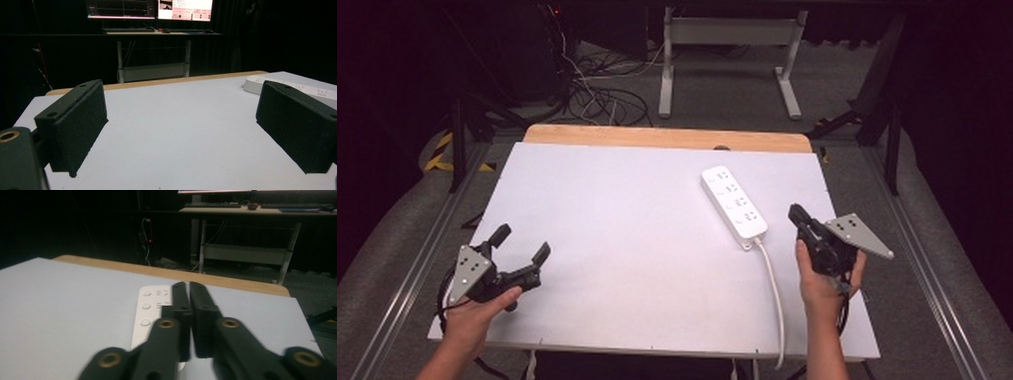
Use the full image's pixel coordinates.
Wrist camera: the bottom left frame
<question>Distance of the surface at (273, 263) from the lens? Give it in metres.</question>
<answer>1.709</answer>
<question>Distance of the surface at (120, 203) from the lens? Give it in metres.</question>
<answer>1.543</answer>
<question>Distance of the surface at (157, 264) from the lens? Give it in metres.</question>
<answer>2.363</answer>
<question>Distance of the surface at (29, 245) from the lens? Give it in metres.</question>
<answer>1.039</answer>
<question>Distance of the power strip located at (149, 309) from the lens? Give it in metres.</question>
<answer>0.300</answer>
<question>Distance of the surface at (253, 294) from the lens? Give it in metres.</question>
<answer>0.392</answer>
